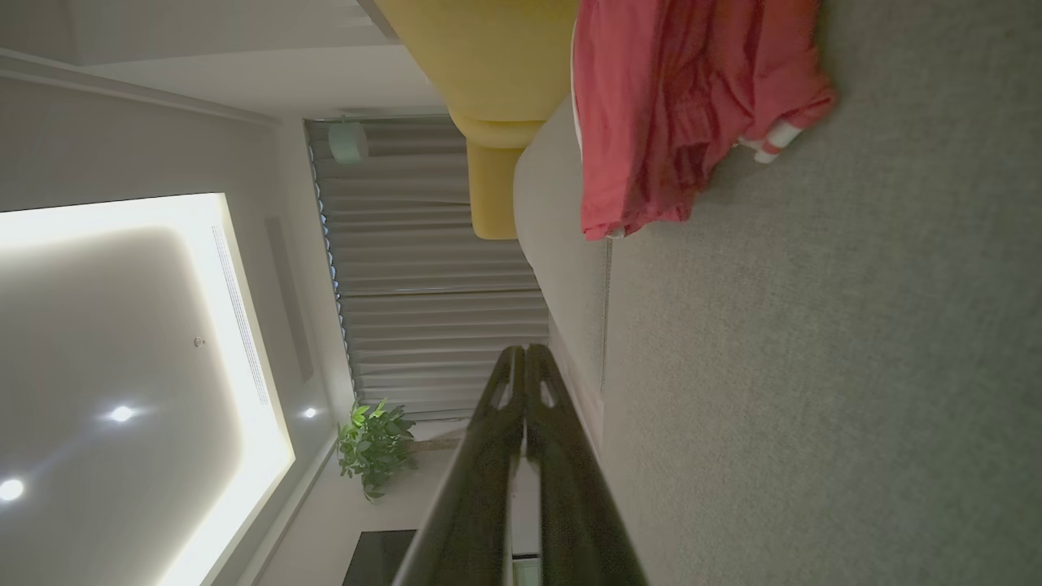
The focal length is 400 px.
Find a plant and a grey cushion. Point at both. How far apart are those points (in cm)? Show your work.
Plant: pixel (374, 438), depth: about 341.0 cm
Grey cushion: pixel (570, 259), depth: about 70.6 cm
Gap in the image plane: about 171.5 cm
Depth gap = 341.0 - 70.6 = 270.4 cm
Distance = sqrt(gap in the image plane^2 + depth gap^2) = sqrt(171.5^2 + 270.4^2) = 320.2 cm
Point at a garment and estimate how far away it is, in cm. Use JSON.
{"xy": [696, 74], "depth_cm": 15.7}
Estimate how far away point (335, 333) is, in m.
3.942
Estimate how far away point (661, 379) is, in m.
0.268
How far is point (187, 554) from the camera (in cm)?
241.1
